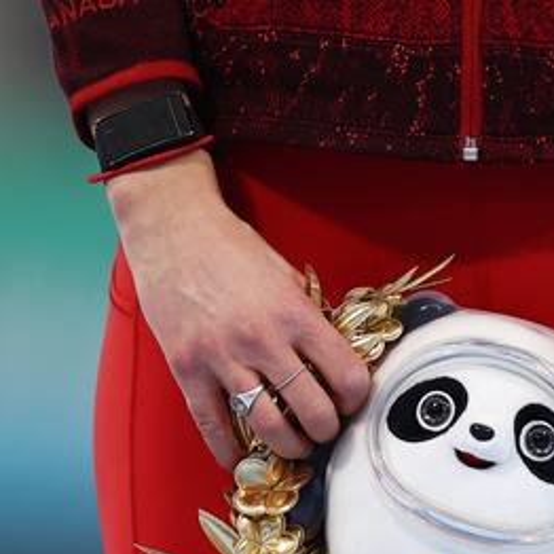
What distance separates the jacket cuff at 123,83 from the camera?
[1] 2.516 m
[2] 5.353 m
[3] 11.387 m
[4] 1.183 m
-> [4] 1.183 m
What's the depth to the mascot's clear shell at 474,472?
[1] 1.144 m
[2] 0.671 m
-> [1] 1.144 m
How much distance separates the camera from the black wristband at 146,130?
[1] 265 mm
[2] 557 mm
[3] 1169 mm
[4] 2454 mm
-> [3] 1169 mm
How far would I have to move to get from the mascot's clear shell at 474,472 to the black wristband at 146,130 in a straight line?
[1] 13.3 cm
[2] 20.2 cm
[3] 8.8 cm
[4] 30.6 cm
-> [2] 20.2 cm
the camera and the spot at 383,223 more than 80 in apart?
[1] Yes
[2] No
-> [2] No
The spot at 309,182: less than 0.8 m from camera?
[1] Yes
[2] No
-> [2] No
